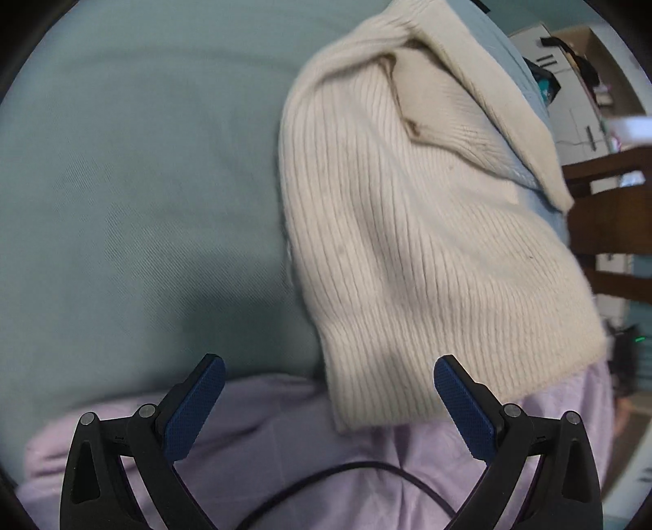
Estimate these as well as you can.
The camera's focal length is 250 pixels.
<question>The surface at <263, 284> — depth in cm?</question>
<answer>15.4</answer>
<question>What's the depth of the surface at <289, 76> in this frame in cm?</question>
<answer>14.2</answer>
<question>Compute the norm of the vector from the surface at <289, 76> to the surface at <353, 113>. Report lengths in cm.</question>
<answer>6.1</answer>
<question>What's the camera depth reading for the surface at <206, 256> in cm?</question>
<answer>13.7</answer>
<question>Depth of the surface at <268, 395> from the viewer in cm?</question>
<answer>15.8</answer>
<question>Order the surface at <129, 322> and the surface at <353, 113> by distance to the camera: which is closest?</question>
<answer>surface at <129, 322></answer>
